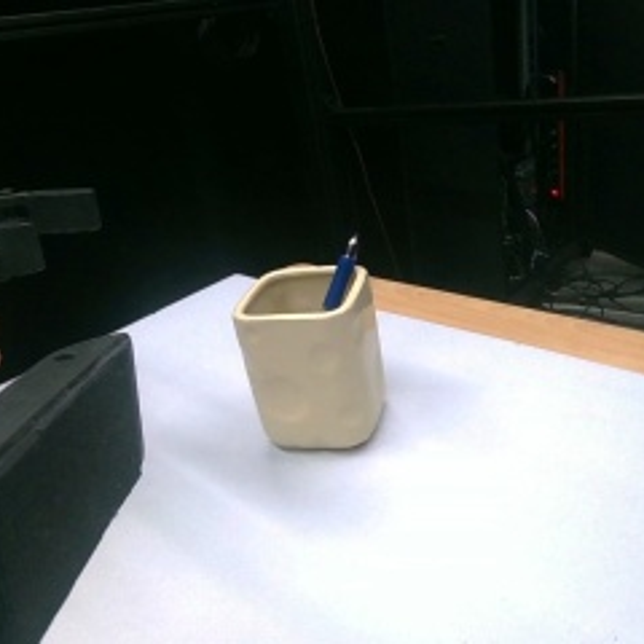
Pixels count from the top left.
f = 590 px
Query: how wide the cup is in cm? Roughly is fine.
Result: 9
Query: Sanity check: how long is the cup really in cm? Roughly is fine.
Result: 13
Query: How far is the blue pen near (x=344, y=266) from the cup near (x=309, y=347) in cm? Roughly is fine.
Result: 8
